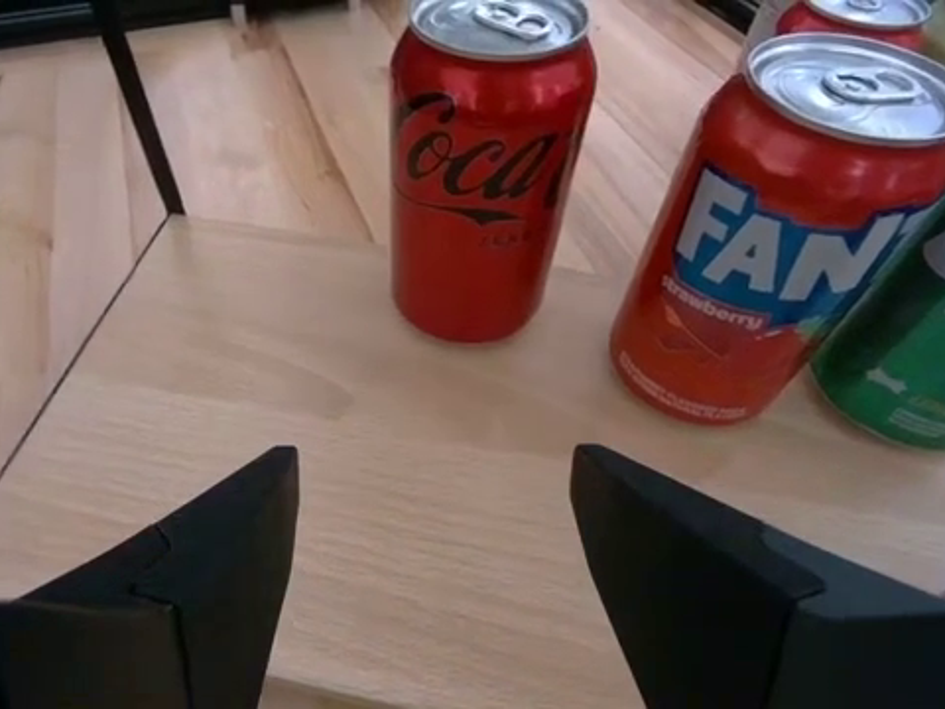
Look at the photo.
* **left-right and up-down from the tool axis to the red Coca-Cola can @ <495, 67>:** 1 in to the right, then 3 in up
* **L/R of the soda can @ <823, 154> w.r.t. gripper:** right
* **up-down alignment to the soda can @ <823, 154>, tool frame:** 2 in up
* **lens-to-red Coca-Cola can @ <495, 67> distance:** 7 in
